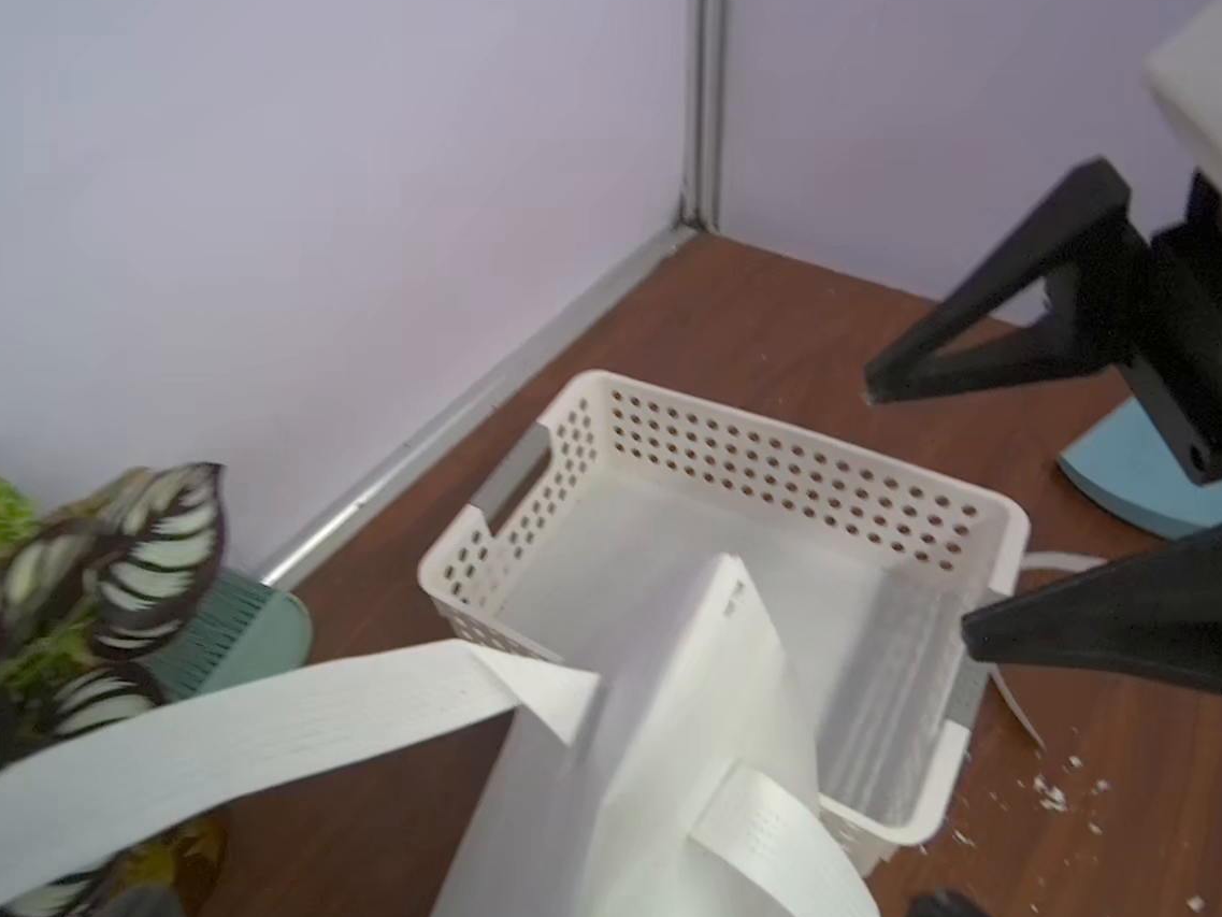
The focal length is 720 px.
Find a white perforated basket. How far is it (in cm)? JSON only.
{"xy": [650, 477], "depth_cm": 56.3}
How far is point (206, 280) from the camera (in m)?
0.45
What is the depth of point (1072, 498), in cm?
50.6
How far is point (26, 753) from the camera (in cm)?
22.7
